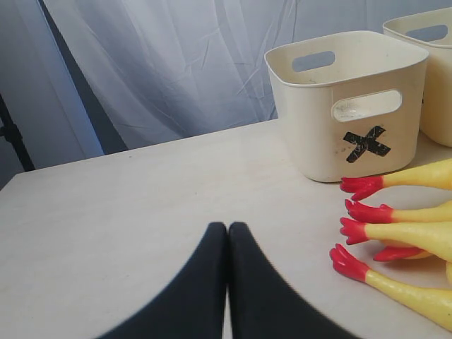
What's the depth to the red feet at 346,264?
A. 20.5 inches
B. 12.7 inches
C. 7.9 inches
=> B
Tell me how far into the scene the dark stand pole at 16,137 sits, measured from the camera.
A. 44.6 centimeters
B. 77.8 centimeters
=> B
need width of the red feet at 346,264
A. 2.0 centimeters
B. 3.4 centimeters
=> A
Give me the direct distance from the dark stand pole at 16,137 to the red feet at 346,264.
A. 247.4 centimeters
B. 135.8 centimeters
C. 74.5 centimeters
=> C
